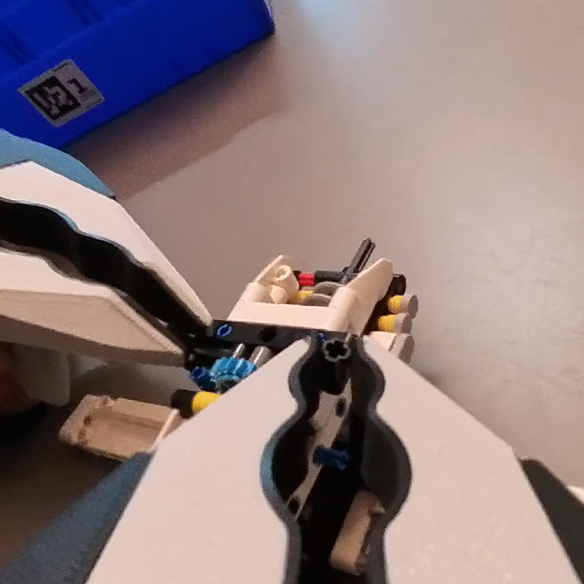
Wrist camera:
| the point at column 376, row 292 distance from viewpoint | 18.1 cm |
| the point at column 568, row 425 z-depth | 16.8 cm |
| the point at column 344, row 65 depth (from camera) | 33.6 cm |
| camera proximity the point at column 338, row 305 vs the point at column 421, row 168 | the point at column 338, row 305 |
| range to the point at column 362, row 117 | 30.3 cm |
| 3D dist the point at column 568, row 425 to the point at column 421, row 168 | 13.4 cm |
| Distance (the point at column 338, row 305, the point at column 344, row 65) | 20.6 cm |
